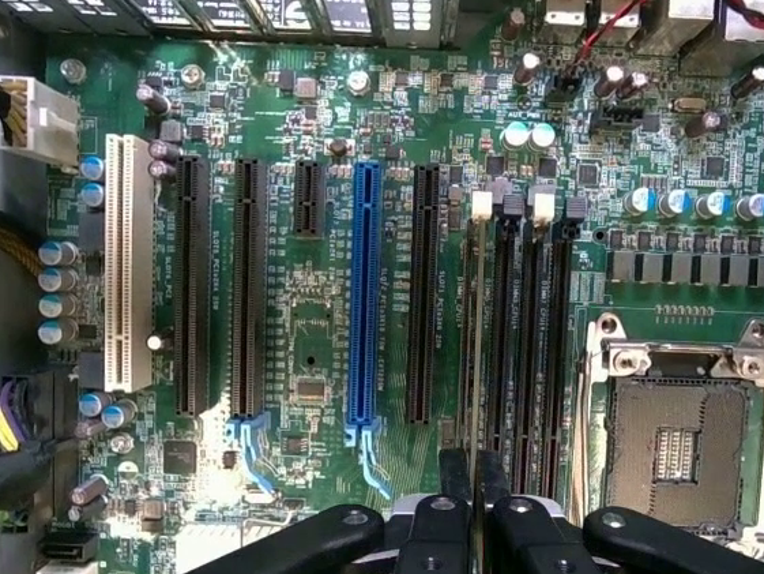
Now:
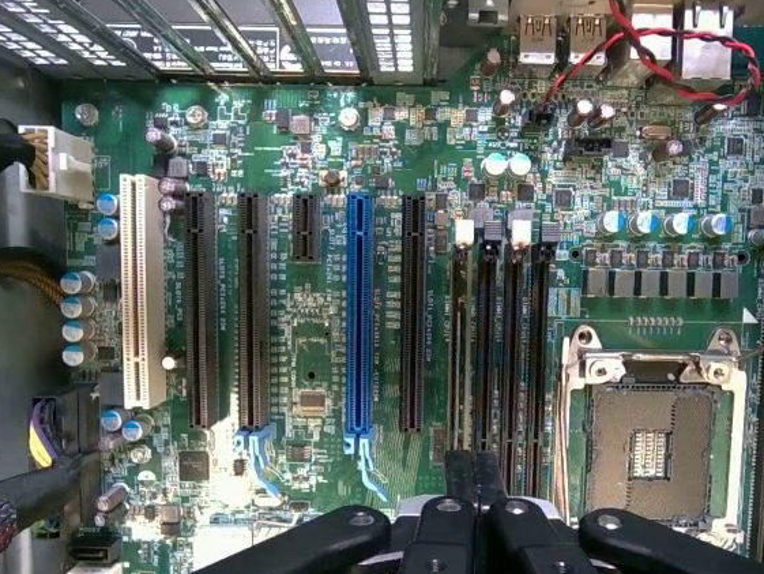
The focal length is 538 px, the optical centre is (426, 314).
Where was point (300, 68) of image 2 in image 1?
[307, 26]
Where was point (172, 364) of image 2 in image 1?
[158, 345]
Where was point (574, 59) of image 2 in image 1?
[605, 20]
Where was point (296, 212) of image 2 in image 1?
[298, 181]
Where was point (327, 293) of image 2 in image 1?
[330, 272]
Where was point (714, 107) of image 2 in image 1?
[755, 76]
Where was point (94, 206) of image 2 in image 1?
[78, 171]
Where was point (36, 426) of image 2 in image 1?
[4, 407]
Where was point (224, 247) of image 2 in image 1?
[219, 219]
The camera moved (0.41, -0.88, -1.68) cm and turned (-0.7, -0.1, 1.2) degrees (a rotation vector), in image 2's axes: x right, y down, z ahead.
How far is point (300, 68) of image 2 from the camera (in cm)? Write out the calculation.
Same point in image 1: (307, 26)
Lens distortion: small
Without the rotation = (307, 26) rotated by (0.7, 0.1, -1.2) degrees = (301, 20)
Disparity in y = 20 - 68 = -48 px
Pixels from centre = 20 - 314 = -294 px
Depth = (focal length * move down - pixels from centre * move ahead) / disparity = (538 * (-0.88) - (-294) * (-1.68)) / (-48) = (-473.44 - 493.92) / (-48) = -967.36 / (-48) = 20.2 cm
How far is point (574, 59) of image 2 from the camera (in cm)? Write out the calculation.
Same point in image 1: (605, 20)
Lens distortion: small
Without the rotation = (605, 20) rotated by (0.7, 0.1, -1.2) degrees = (601, 8)
Disparity in y = 8 - 59 = -51 px
Pixels from centre = 8 - 314 = -306 px
Depth = (focal length * move down - pixels from centre * move ahead) / disparity = (538 * (-0.88) - (-306) * (-1.68)) / (-51) = (-473.44 - 514.08) / (-51) = -987.52 / (-51) = 19.4 cm
